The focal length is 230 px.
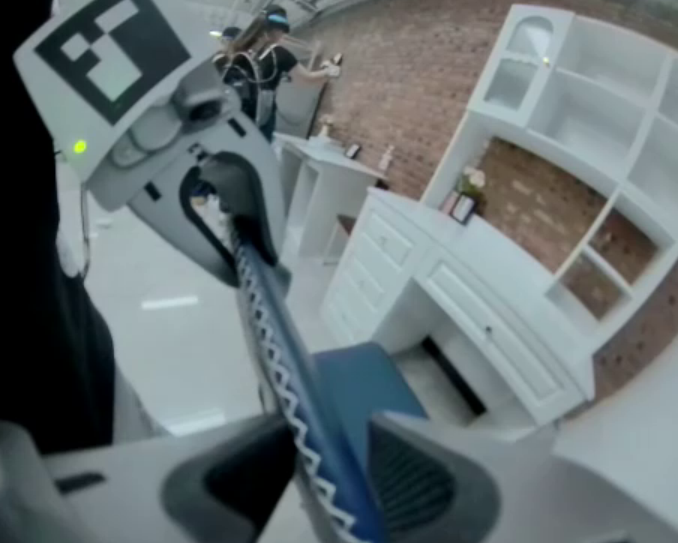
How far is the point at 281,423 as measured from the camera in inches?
3.07

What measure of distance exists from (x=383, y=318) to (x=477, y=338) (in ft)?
1.289

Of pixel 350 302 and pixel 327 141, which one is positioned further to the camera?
pixel 327 141

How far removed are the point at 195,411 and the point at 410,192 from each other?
1778 mm

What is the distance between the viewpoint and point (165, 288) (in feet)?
3.488

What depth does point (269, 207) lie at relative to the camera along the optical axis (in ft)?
0.549

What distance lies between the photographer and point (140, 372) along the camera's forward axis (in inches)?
26.60

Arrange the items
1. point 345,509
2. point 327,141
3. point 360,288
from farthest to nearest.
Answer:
point 327,141
point 360,288
point 345,509

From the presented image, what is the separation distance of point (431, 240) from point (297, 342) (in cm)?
71.4

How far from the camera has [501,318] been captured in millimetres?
530

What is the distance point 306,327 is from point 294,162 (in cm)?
159.7

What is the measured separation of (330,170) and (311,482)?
1.582m

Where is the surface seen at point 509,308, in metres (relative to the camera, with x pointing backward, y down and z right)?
(-0.514, 0.084, 0.454)

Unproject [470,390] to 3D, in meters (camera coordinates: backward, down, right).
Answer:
(-1.113, 0.684, 0.795)

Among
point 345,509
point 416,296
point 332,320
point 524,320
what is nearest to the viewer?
point 345,509

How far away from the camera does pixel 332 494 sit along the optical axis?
6.0 centimetres

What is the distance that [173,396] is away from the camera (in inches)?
26.06

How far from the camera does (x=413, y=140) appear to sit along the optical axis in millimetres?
1523

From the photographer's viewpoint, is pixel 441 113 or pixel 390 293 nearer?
pixel 390 293

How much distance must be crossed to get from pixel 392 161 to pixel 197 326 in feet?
5.682

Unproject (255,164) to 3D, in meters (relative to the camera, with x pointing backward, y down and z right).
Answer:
(-0.151, -0.078, -0.058)

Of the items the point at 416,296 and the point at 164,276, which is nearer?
the point at 416,296

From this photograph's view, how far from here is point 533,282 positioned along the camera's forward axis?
82.7cm
